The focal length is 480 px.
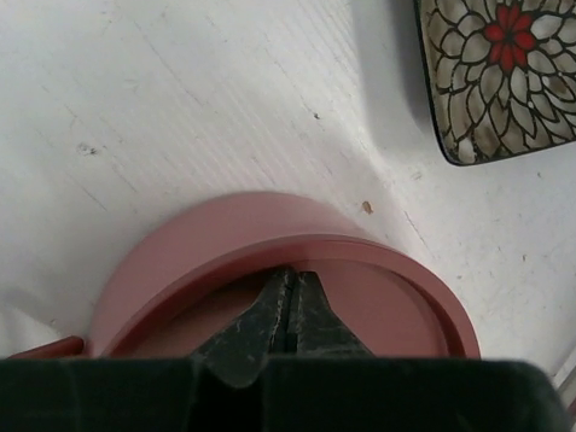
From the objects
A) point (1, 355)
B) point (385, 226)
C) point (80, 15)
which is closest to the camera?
point (80, 15)

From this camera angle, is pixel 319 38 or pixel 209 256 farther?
pixel 319 38

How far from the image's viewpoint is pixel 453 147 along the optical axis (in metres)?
0.195

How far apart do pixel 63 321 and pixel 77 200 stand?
51mm

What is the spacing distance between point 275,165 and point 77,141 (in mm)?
77

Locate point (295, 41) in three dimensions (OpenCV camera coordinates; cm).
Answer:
(0.3, -7.0, 19.3)

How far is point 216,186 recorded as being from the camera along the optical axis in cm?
19.9

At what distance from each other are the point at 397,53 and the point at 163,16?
3.86 inches

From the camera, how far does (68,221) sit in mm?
186

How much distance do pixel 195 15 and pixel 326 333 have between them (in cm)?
13.8

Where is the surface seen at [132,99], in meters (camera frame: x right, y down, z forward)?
(-0.058, -0.043, 0.181)

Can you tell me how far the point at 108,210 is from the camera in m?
0.189

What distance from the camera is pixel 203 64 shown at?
18.5 cm

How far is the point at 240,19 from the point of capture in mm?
185

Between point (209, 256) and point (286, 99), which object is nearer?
point (209, 256)

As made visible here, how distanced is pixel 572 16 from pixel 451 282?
0.466ft

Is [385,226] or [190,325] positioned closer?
[190,325]

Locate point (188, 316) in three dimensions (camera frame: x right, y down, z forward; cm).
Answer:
(-3.0, 3.0, 14.4)

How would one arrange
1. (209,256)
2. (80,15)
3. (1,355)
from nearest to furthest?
(209,256)
(80,15)
(1,355)

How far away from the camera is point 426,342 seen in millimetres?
177

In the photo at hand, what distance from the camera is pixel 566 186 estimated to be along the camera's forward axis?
25.4cm

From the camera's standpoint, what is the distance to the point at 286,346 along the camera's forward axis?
0.286 ft
